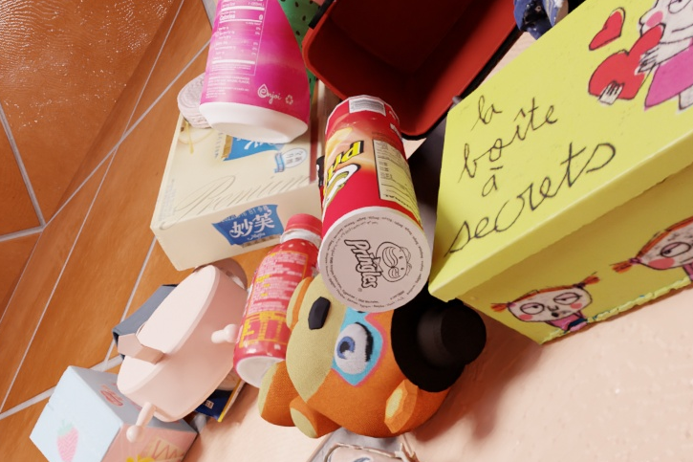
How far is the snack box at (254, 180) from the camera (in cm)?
78.8
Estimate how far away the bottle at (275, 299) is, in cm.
66.1
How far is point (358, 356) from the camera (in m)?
0.450
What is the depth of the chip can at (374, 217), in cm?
49.8
